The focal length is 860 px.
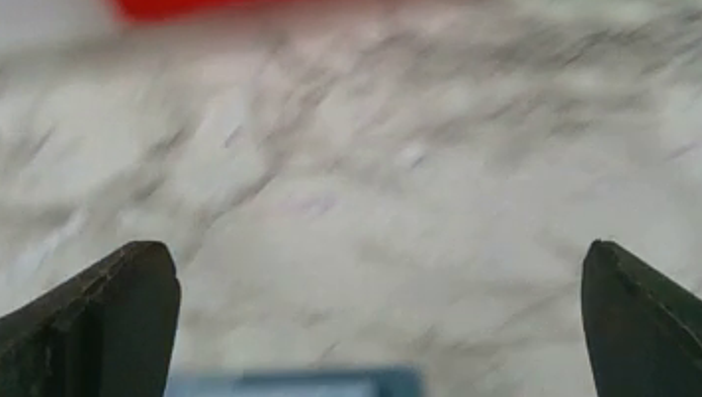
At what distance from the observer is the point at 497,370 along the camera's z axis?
26.0 centimetres

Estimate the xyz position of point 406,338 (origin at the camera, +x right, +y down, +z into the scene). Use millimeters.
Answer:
(18, 43, 269)

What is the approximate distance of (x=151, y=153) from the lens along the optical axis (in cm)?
29.9

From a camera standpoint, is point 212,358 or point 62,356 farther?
point 212,358

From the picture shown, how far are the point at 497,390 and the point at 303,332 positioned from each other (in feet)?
0.210

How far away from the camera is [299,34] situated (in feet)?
0.938

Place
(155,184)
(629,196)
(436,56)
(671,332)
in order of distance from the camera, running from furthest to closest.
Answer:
(155,184) > (436,56) > (629,196) > (671,332)

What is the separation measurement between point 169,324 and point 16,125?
0.646 ft

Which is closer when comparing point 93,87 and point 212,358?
point 212,358

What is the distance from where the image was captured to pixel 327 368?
0.906 feet

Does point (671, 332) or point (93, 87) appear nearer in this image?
point (671, 332)

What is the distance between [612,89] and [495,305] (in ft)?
0.244

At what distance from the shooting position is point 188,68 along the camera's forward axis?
297 millimetres

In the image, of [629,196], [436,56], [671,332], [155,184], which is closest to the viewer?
[671,332]

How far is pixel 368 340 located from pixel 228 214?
6.3 cm

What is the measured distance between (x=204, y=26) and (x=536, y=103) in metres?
0.117

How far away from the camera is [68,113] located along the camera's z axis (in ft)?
1.017

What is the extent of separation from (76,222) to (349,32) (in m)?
0.116

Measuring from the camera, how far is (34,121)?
314mm

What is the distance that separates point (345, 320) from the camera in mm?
275

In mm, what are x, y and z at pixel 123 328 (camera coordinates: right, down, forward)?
(-32, 18, 124)

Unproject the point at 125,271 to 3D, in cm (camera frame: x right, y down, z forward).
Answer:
(-3.3, 1.1, 12.8)

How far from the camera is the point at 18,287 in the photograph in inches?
12.23
